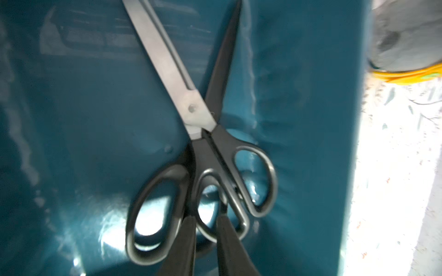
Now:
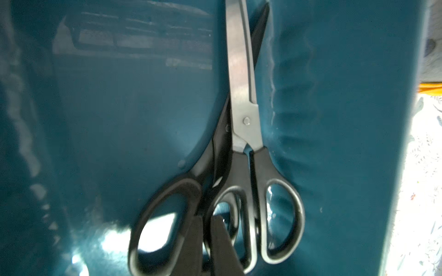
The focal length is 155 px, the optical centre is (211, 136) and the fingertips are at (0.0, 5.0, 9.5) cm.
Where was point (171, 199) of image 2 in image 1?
[162, 184]
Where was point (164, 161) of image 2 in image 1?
[151, 151]
